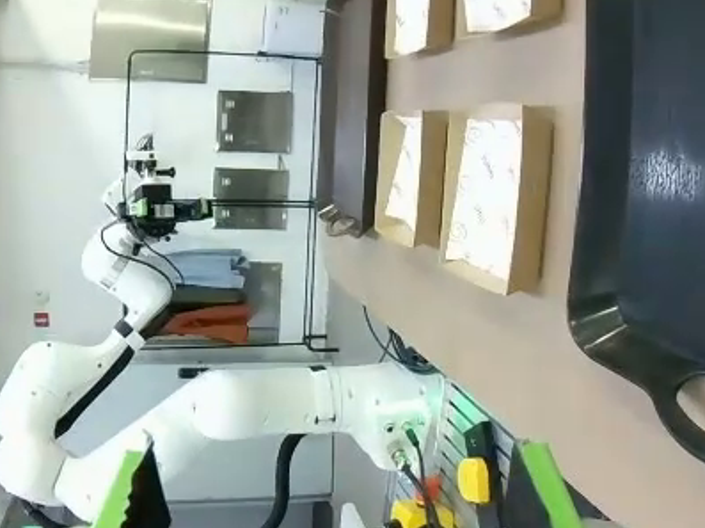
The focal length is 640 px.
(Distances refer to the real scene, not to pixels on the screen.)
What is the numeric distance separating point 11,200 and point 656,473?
436.7cm

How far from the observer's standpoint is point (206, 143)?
4205 mm

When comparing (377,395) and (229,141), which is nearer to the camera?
(377,395)

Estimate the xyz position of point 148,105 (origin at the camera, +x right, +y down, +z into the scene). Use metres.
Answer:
(-1.359, -1.065, 4.082)

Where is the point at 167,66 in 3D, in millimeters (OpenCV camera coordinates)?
(-1232, -1333, 4080)

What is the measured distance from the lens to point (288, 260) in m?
4.411

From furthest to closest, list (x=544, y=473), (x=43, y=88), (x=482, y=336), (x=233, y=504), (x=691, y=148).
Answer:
1. (x=233, y=504)
2. (x=43, y=88)
3. (x=482, y=336)
4. (x=691, y=148)
5. (x=544, y=473)

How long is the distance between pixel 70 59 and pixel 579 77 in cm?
424.8

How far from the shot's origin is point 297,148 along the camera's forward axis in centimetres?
435.6

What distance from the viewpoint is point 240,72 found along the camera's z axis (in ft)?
13.756

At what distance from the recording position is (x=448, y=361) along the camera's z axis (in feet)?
2.107

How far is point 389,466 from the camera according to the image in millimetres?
1024

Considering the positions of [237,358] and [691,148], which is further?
[237,358]

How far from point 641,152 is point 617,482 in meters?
0.208

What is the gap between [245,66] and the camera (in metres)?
4.195

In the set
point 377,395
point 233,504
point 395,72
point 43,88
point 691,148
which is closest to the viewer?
point 691,148

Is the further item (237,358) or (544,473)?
(237,358)

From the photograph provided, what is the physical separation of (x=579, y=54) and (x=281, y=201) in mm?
3991

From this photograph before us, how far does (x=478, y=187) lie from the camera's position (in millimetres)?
537

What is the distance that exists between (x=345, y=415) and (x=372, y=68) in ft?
1.745

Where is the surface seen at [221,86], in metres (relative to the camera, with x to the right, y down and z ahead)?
(-0.879, -1.203, 4.180)

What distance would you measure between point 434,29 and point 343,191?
40.7cm

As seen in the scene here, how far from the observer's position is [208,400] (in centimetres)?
93.9
